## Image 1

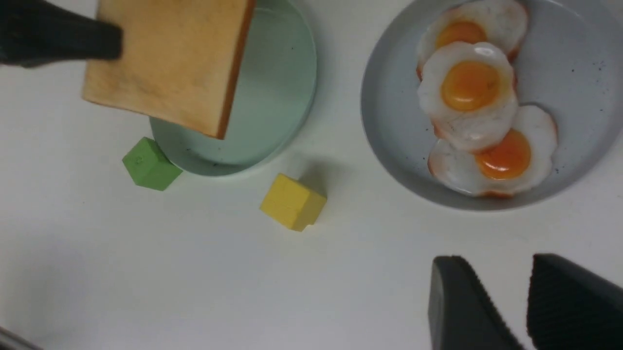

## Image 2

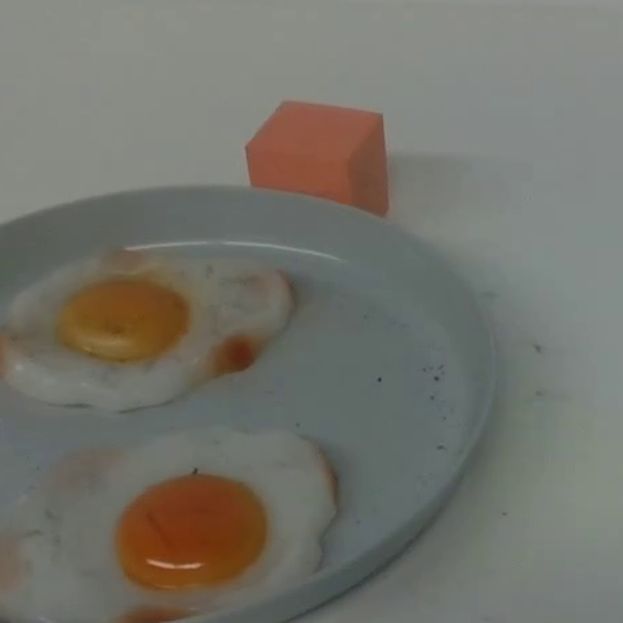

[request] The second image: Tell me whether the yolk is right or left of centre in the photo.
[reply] left
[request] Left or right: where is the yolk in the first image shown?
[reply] right
